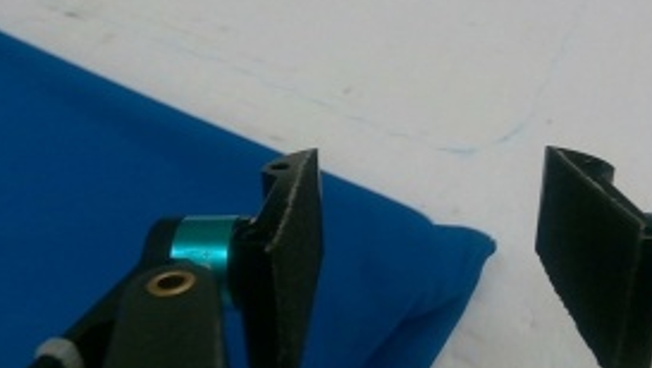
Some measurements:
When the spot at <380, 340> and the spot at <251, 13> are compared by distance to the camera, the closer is the spot at <380, 340>.
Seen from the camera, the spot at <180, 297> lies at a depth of 7.0 centimetres.
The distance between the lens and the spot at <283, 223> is 8.3 centimetres.
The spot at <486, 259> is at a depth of 16.8 centimetres.
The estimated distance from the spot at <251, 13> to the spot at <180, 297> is 22.3 centimetres.
